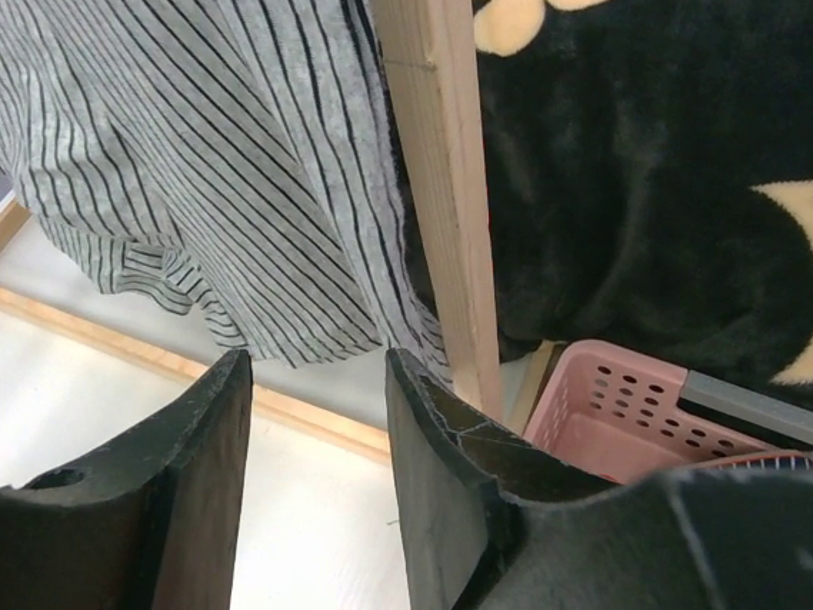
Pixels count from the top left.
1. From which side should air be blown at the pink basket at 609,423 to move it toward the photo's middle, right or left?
right
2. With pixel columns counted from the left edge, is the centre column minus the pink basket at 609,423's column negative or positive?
negative
